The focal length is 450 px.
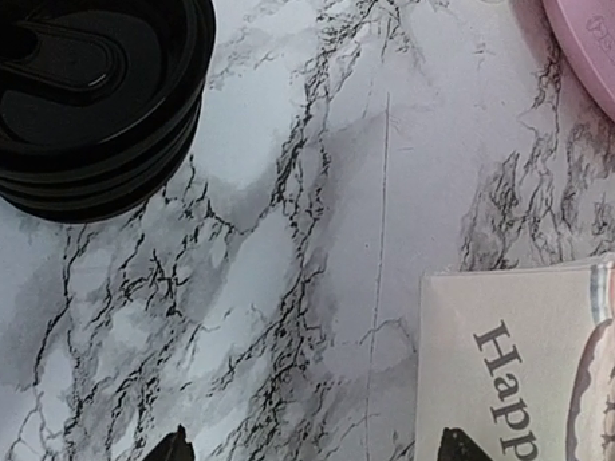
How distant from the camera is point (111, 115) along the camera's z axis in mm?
126

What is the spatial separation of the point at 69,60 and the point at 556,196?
10.22 inches

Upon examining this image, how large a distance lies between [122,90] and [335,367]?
13.5 centimetres

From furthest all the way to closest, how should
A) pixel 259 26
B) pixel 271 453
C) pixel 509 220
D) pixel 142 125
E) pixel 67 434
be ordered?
pixel 509 220, pixel 259 26, pixel 271 453, pixel 67 434, pixel 142 125

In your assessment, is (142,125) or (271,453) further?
(271,453)

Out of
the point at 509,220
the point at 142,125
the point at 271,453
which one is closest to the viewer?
the point at 142,125

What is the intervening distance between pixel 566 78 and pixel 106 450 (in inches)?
13.60

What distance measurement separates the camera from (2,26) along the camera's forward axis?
0.370 ft

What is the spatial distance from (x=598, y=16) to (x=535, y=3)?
0.084 m

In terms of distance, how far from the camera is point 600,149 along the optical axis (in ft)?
0.890

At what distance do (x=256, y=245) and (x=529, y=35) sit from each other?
23.8 centimetres

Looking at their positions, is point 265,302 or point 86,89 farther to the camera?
point 265,302

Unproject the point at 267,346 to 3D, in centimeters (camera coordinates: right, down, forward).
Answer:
(-1.6, 4.6, 17.7)

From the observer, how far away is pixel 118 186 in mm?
127

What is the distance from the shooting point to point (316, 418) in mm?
178

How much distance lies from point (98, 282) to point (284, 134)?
0.099 m

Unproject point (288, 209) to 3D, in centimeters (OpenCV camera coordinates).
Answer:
(-0.8, -0.9, 18.9)

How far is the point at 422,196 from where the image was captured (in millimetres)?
212

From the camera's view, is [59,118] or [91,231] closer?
[59,118]

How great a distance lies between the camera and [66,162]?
104 mm

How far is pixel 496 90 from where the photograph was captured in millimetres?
242

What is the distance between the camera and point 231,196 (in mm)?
182

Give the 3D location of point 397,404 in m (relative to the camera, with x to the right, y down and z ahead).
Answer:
(0.040, 0.078, 0.190)
